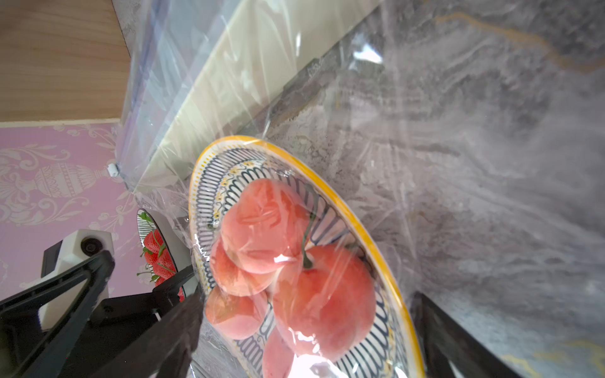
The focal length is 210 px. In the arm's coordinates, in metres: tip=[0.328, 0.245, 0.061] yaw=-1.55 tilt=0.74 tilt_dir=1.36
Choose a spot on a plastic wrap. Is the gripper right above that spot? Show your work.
Plastic wrap: pixel (435, 106)
Going straight down, the gripper lands at: (357, 255)
Offset right in the image ≈ 0.028 m
Offset up in the image ≈ 0.079 m
Image right, in the arm's axes = (cos(yaw), sin(yaw)) = (cos(-1.55), sin(-1.55)) = (0.021, -1.000)
Image up, in the arm's axes = (-sin(yaw), cos(yaw)) = (1.000, 0.021)
Move = offset right × image right + offset up × image up = 0.028 × (0.021, -1.000) + 0.079 × (1.000, 0.021) = (0.080, -0.026) m
New position = tip + move = (0.328, 0.245) + (0.080, -0.026) = (0.408, 0.219) m
Length of the move = √(0.080² + (-0.026)²) = 0.084 m
Lined up (within 0.02 m)? 0.084 ≥ 0.02, so no
